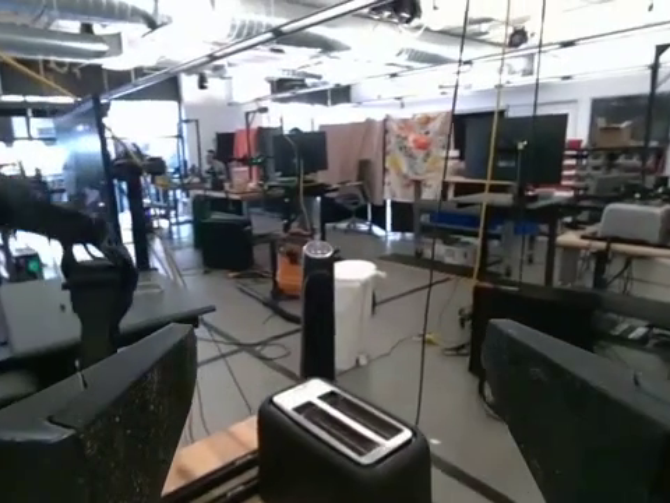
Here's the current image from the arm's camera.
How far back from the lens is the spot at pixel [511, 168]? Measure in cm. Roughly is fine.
283
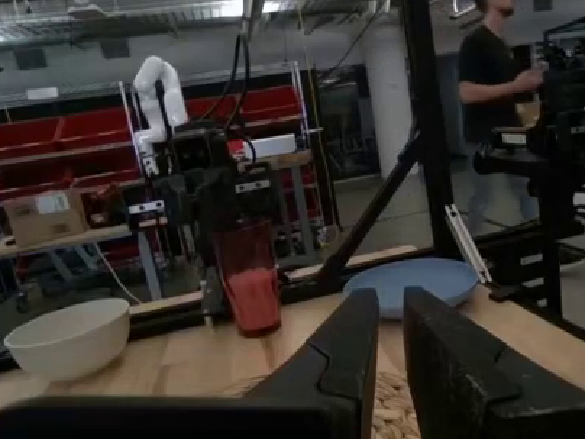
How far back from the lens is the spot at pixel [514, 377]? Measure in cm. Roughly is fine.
6
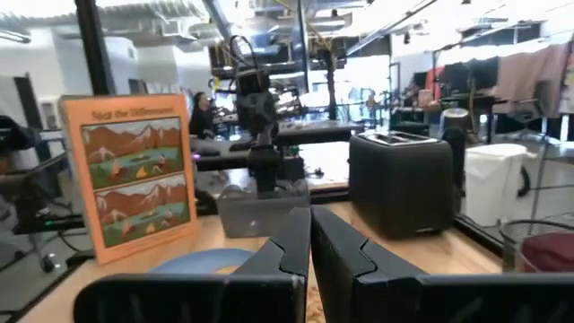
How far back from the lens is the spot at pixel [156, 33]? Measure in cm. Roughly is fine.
514
